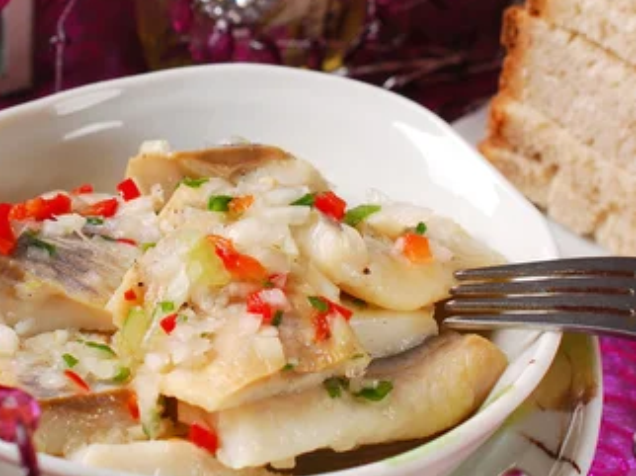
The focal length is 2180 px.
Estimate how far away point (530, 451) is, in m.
0.50
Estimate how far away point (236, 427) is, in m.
0.46
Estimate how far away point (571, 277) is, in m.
0.51
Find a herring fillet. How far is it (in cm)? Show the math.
Position in the image: (360, 423)
Edges: (218, 451), (506, 364)
Size in pixels = √((506 − 218)² + (451 − 364)²) = 301 px
Real size ≈ 6.6 cm
Distance from the camera = focal length × real size / size in pixels = 2180 × 6.6 / 301 = 47.8 cm
